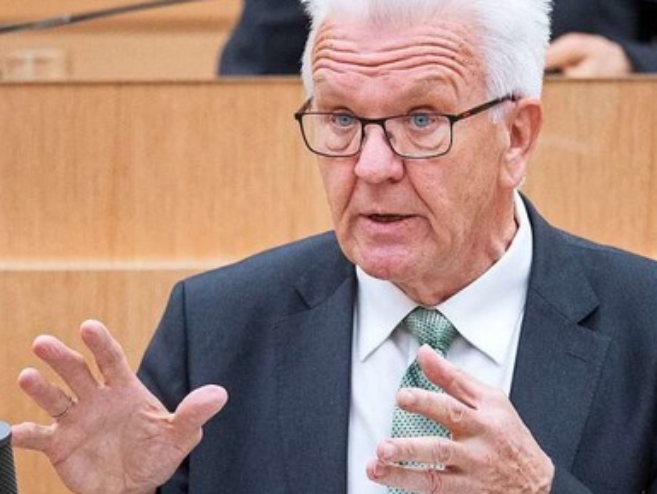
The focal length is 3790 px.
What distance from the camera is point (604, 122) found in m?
5.60

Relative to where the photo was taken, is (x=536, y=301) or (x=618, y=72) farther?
(x=618, y=72)

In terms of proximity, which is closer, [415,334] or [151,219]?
[415,334]

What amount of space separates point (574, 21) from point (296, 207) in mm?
1286

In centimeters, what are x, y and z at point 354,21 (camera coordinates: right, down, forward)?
(3, -26, 445)

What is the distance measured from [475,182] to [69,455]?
0.69 m

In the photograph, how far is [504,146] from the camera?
459 centimetres

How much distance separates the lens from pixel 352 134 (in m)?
4.44

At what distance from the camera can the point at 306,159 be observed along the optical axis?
18.5 feet

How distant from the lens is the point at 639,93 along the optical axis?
5.59 m

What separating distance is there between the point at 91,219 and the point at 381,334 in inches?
41.7

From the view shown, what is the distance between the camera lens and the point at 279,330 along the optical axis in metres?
4.75

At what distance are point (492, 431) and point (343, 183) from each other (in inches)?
24.5

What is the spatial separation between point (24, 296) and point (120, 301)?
0.46 feet

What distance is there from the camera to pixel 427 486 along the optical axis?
383cm

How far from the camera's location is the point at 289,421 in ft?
15.1

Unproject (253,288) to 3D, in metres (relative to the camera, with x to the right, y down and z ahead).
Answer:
(-0.10, 0.05, 4.83)

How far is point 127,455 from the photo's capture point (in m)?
4.16

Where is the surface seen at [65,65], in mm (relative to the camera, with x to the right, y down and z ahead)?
(-511, -352, 7372)

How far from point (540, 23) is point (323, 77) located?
284 mm

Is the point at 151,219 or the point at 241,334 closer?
the point at 241,334
